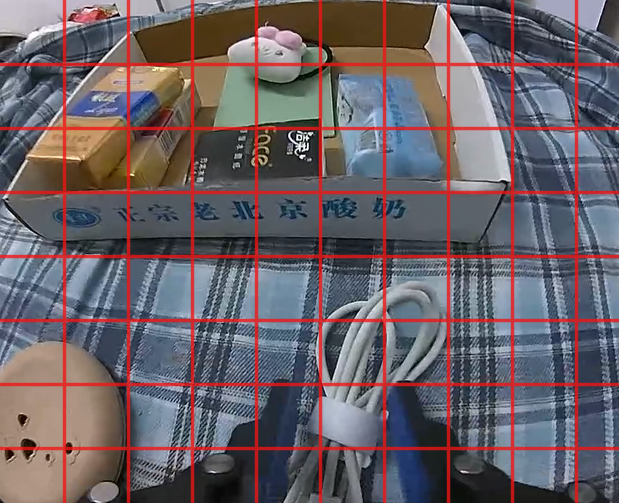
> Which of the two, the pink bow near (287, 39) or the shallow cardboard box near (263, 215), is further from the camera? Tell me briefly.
Probably the pink bow.
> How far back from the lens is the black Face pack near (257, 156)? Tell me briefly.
Looks like 171 mm.
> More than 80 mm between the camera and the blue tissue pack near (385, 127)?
yes
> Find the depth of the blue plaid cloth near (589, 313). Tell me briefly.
It's about 135 mm away.
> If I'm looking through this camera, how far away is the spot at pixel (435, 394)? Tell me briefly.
Around 128 mm.
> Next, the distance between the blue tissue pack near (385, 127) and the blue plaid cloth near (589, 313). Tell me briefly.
Close to 123 mm.
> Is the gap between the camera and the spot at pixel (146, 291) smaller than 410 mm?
yes
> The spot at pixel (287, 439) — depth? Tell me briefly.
Estimated at 93 mm.
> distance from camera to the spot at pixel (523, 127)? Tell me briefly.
I'd estimate 201 mm.
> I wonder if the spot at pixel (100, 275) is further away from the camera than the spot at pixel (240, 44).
no
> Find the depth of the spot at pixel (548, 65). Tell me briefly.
It's 235 mm away.
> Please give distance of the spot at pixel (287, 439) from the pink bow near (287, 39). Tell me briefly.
It comes to 215 mm.
